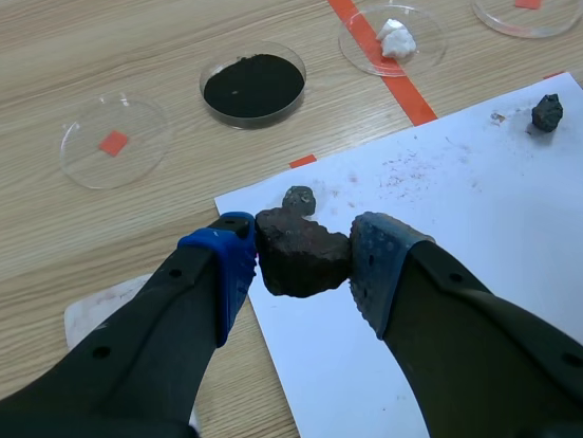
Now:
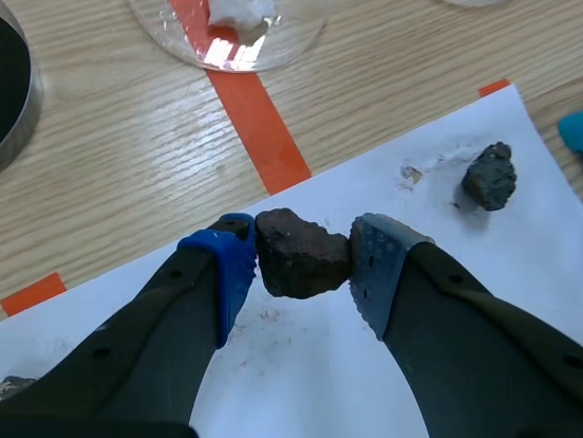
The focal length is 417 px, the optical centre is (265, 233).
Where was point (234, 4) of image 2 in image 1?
[395, 45]
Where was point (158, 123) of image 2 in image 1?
[358, 98]
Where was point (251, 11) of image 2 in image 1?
[404, 47]
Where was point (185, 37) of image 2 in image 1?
[370, 63]
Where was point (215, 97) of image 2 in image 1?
[386, 87]
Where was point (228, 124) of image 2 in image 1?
[392, 97]
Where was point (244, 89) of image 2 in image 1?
[400, 83]
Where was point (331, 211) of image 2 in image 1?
[449, 133]
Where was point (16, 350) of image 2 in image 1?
[296, 181]
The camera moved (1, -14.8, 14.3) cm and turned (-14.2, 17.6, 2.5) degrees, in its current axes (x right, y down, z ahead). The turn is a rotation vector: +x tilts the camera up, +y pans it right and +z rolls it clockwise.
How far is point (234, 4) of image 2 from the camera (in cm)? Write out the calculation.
Match in image 1: (395, 45)
Lens distortion: small
Without the rotation = (395, 45) rotated by (14.2, -17.6, -2.5) degrees = (260, -89)
Disparity in y = -89 - 4 = -93 px
Pixels from centre = -89 - 233 = -322 px
Depth = (focal length × move down - pixels from centre × move ahead) / disparity = (417 × (-14.8) - (-322) × 14.3) / (-93) = (-6171.6 - (-4604.6)) / (-93) = -1567 / (-93) = 16.8 cm
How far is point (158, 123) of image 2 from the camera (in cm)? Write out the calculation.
Match in image 1: (358, 98)
Lens distortion: small
Without the rotation = (358, 98) rotated by (14.2, -17.6, -2.5) degrees = (222, -27)
Disparity in y = -27 - 123 = -150 px
Pixels from centre = -27 - 233 = -260 px
Depth = (focal length × move down - pixels from centre × move ahead) / disparity = (417 × (-14.8) - (-260) × 14.3) / (-150) = (-6171.6 - (-3718)) / (-150) = -2453.6 / (-150) = 16.4 cm
